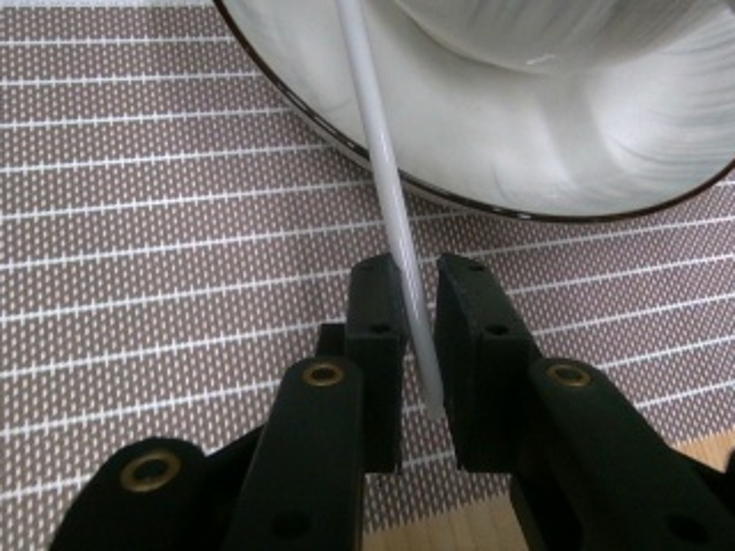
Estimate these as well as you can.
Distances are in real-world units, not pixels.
As the crow flies, pixel (127,111) to pixel (274,223) is 0.05 m.
For pixel (127,111) versus pixel (591,109), closer to the camera is pixel (127,111).
Pixel (274,223) lies at roughly 0.13 m from the camera.
The depth of pixel (632,35) is 0.10 m.
From the lens, pixel (40,244) is about 0.12 m away.
Pixel (393,88) sits 0.15 m from the camera.
